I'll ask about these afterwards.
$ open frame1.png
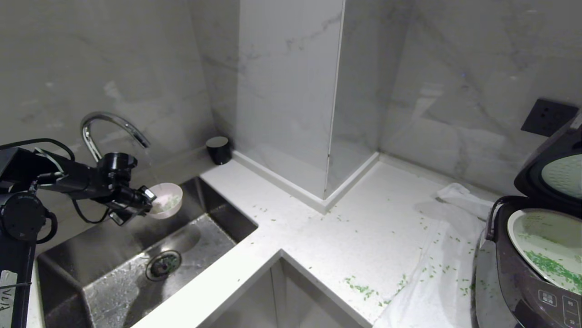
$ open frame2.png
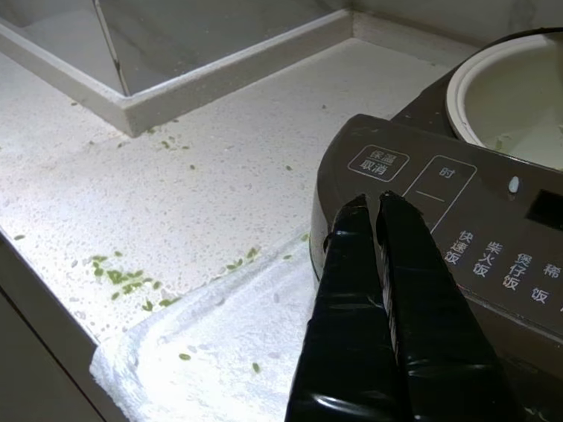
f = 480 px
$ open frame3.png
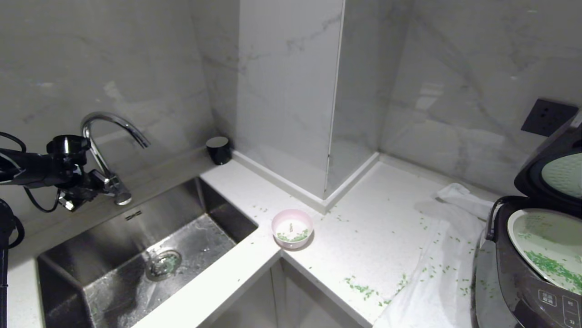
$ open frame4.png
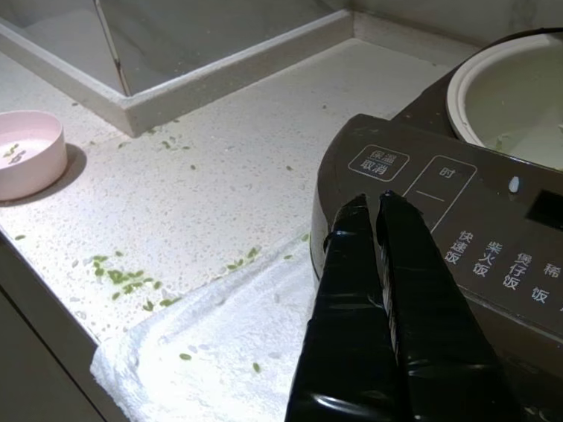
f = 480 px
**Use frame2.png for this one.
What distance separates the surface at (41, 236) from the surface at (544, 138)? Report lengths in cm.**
46.9 centimetres or so.

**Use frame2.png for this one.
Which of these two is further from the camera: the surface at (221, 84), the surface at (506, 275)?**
The surface at (221, 84) is the more distant one.

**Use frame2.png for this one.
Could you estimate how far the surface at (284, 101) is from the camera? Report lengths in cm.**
I'd say 65.6 centimetres.

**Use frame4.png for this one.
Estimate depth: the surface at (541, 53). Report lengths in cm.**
Its depth is about 33.8 centimetres.

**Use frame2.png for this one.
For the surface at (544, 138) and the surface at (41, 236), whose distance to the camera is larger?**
That would be the surface at (41, 236).

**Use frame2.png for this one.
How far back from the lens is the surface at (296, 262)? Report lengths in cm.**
Looks like 41.4 centimetres.

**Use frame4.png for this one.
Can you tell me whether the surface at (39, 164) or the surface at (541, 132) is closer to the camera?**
The surface at (541, 132), it seems.

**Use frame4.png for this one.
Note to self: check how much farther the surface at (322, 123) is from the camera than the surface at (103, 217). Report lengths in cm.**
It's 10.5 centimetres farther away.

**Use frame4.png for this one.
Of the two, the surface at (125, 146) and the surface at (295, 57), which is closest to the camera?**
The surface at (125, 146) is closer to the camera.

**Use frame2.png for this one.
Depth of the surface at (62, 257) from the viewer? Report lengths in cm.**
Roughly 46.3 centimetres from the viewpoint.

